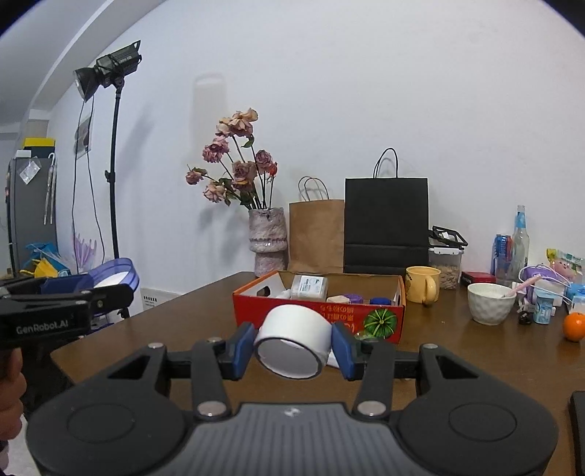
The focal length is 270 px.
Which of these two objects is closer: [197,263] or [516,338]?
[516,338]

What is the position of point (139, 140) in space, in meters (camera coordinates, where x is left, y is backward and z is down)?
(0.878, -1.256, -0.704)

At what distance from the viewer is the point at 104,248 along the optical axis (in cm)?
156.4

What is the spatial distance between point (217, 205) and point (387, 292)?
0.798 meters

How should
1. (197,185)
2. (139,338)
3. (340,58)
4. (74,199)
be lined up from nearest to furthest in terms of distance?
1. (139,338)
2. (340,58)
3. (197,185)
4. (74,199)

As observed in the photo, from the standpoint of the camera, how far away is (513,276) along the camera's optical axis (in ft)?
1.955

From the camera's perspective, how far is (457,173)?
738mm

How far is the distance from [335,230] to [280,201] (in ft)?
0.850

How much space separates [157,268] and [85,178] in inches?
44.53

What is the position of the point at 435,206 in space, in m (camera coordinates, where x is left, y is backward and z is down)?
(-0.462, -0.791, -0.187)

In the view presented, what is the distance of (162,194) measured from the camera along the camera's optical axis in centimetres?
123.8

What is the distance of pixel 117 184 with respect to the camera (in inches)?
54.73

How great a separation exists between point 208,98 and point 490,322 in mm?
1329

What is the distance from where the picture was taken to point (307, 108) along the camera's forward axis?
0.887 m

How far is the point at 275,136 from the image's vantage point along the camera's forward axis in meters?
0.957

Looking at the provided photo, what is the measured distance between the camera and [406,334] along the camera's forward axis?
0.476 meters

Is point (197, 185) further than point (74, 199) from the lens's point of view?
No
